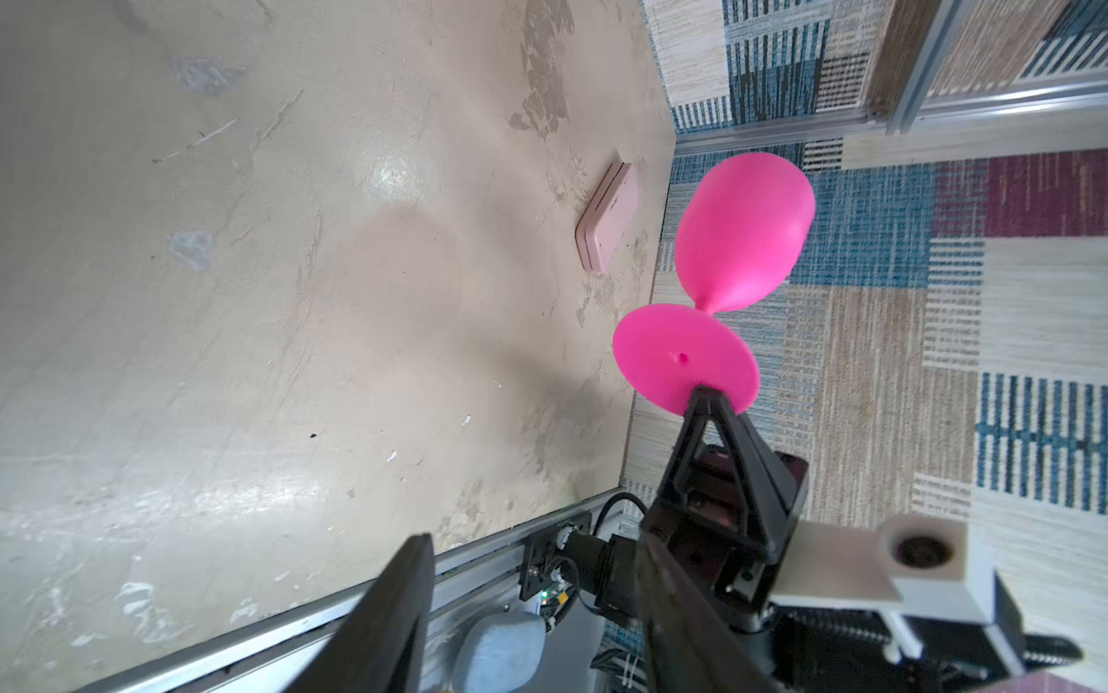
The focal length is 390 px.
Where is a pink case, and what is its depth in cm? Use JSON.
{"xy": [613, 205], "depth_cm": 50.2}
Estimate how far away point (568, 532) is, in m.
0.53
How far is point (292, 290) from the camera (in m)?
0.21
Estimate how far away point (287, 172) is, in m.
0.20
